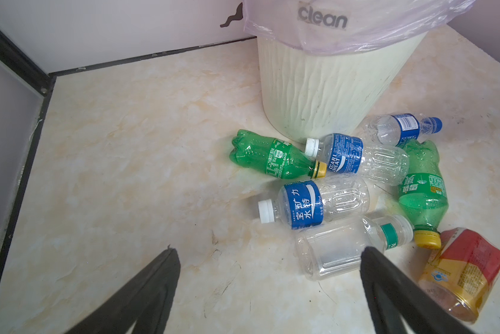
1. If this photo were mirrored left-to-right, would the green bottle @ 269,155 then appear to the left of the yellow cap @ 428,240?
No.
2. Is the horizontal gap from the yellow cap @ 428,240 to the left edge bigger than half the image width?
Yes.
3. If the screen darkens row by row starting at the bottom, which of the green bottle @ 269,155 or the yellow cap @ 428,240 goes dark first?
The yellow cap.
